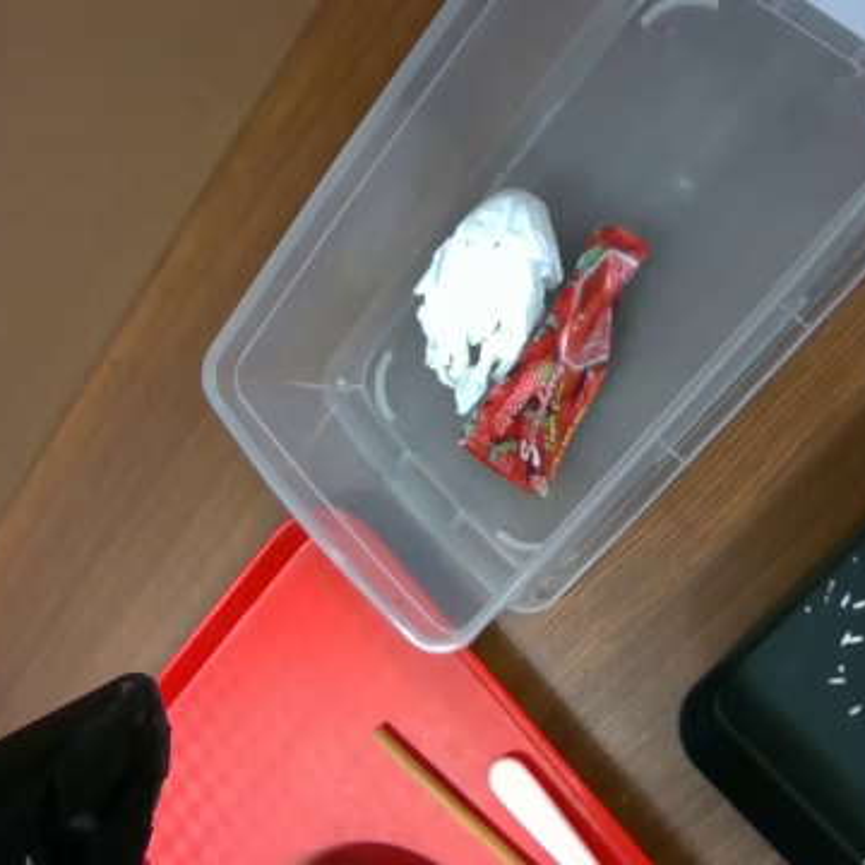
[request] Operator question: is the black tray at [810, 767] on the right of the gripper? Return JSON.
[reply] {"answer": true}
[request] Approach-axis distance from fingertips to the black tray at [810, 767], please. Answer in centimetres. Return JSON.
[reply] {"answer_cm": 18.6}
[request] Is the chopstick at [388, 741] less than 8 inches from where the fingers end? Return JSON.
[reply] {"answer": false}
